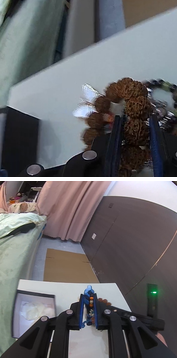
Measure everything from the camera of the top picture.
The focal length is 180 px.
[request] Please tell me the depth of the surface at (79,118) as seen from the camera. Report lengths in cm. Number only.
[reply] 22
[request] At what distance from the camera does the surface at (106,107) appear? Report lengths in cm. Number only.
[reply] 17
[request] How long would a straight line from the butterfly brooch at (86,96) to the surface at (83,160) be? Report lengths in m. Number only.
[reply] 0.14
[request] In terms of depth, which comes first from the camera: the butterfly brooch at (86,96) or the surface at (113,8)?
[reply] butterfly brooch at (86,96)
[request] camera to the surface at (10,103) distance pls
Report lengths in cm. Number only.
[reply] 36
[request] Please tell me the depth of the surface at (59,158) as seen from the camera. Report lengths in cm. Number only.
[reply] 22
